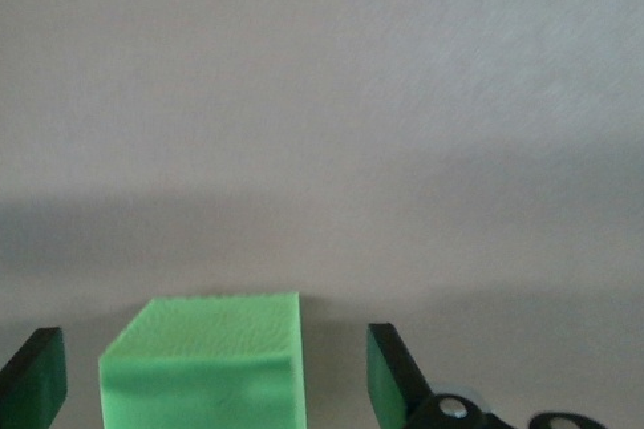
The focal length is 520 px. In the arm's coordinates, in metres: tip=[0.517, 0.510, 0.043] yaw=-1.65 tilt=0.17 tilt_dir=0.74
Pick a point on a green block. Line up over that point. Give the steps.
Green block: pixel (201, 375)
Going straight down, the gripper lands at: (217, 332)
Error right in the picture ≈ -0.001 m
Error up in the picture ≈ -0.004 m
Picture right, in the arm's axes = (cos(yaw), sin(yaw)) = (cos(-1.65), sin(-1.65)) = (-0.079, -0.997)
Picture up, in the arm's axes = (-sin(yaw), cos(yaw)) = (0.997, -0.079)
Move = error right · picture right + error up · picture up = -0.001 · (-0.079, -0.997) + (-0.004) · (0.997, -0.079) = (-0.004, 0.001) m
Goal = tip + move = (0.517, 0.510) + (-0.004, 0.001) = (0.513, 0.511) m
Length of the move = √((-0.004)² + 0.001²) = 0.004 m
Lined up before the move (within 0.02 m)? 0.004 < 0.02, so yes
